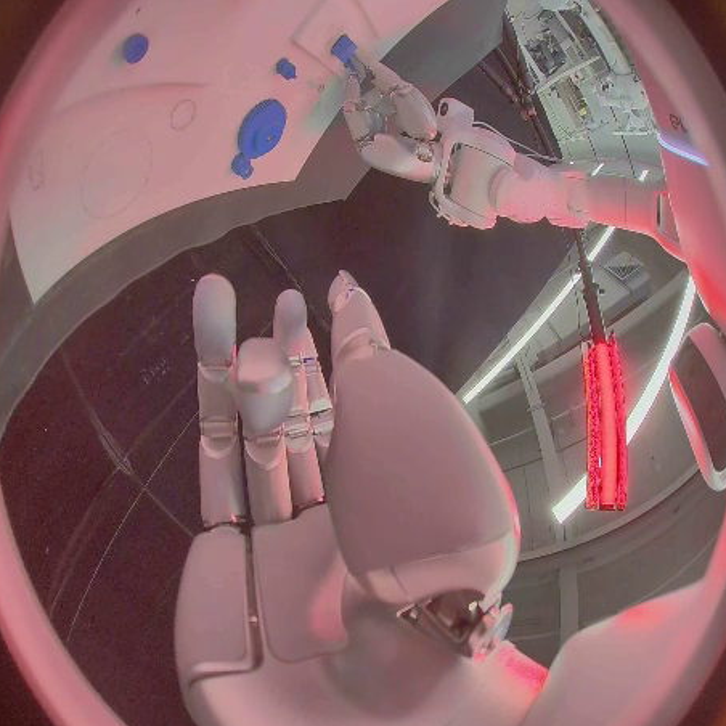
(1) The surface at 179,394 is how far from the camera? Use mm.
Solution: Looks like 532 mm.
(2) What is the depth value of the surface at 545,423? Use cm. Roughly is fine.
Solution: Estimated at 183 cm.
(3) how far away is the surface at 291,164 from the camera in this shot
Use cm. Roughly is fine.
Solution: Its depth is about 29 cm.
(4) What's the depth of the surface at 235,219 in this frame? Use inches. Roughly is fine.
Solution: About 11 in.
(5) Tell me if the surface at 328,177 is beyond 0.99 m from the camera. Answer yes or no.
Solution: No.
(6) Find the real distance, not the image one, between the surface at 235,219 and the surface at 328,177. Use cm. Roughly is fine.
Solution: Roughly 27 cm in a straight line.
